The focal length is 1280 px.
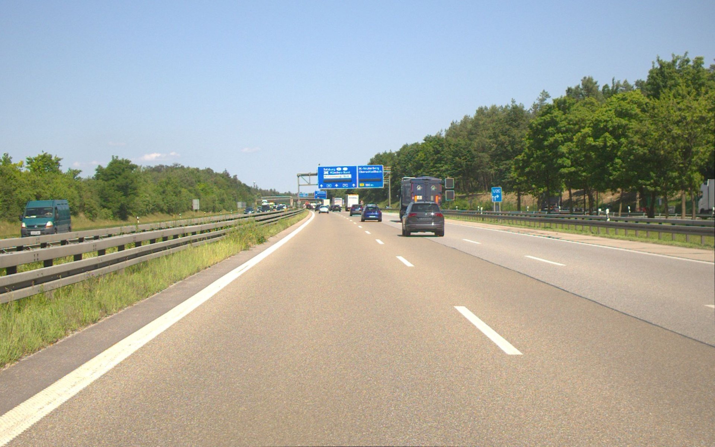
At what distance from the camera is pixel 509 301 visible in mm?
18998

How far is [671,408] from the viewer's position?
31.1ft

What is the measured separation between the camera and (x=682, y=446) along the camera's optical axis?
7899 mm

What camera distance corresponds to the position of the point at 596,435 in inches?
325

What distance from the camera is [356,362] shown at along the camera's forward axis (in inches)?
472

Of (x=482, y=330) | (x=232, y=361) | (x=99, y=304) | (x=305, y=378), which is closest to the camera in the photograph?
(x=305, y=378)

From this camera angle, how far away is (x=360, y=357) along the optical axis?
12.4 m

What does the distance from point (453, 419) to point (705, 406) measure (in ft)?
6.58

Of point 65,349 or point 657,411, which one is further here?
point 65,349

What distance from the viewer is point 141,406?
30.9 ft

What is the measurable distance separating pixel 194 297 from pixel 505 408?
1073cm

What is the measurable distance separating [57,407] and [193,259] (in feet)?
55.5

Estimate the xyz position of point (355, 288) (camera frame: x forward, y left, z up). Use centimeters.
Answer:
(2181, -1, -118)

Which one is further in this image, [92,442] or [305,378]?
[305,378]

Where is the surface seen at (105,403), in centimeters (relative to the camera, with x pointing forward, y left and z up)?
(950, 185, -136)

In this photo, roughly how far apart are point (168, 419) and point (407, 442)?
182 cm

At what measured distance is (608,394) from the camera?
10077 millimetres

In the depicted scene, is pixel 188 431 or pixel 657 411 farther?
pixel 657 411

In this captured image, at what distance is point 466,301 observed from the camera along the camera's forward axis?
19.3 meters

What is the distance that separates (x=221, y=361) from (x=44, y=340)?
2048 millimetres

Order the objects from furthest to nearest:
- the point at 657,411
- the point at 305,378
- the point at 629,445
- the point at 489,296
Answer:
the point at 489,296 > the point at 305,378 > the point at 657,411 > the point at 629,445

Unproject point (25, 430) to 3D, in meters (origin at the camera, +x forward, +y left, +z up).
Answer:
(8.39, 2.17, -1.38)

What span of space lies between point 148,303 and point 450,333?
19.1ft
